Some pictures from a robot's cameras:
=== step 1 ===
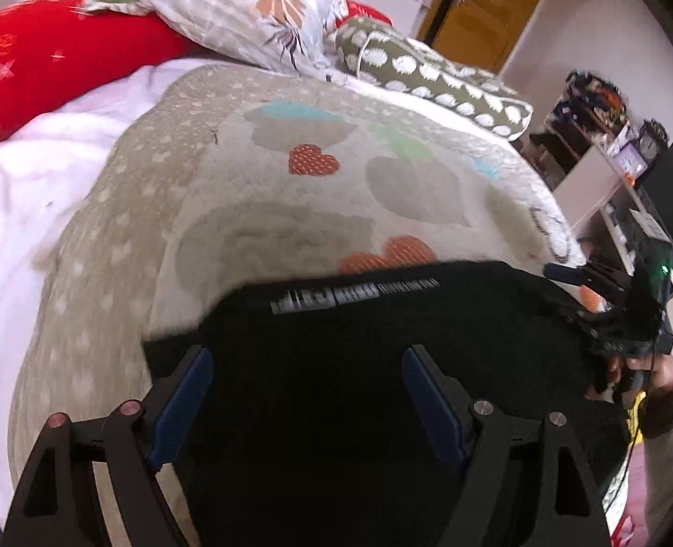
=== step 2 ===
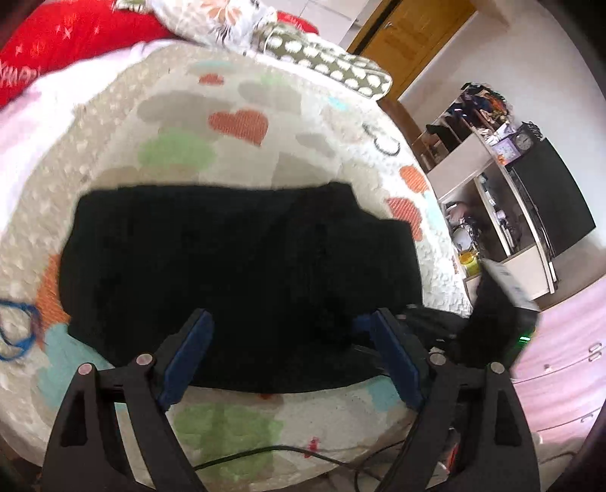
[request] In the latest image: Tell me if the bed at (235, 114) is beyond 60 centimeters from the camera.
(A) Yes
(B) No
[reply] B
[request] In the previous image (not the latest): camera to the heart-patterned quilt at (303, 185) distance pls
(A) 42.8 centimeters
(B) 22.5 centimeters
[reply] B
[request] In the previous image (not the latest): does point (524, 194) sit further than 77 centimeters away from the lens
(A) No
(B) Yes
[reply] A
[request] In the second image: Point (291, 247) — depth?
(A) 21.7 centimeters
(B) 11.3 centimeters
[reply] A
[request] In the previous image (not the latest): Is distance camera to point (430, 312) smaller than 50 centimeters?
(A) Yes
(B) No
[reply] A
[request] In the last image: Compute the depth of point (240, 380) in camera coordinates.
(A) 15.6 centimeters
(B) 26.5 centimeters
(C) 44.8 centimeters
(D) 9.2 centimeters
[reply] A
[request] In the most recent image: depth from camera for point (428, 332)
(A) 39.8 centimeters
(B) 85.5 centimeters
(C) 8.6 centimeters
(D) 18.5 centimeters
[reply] D
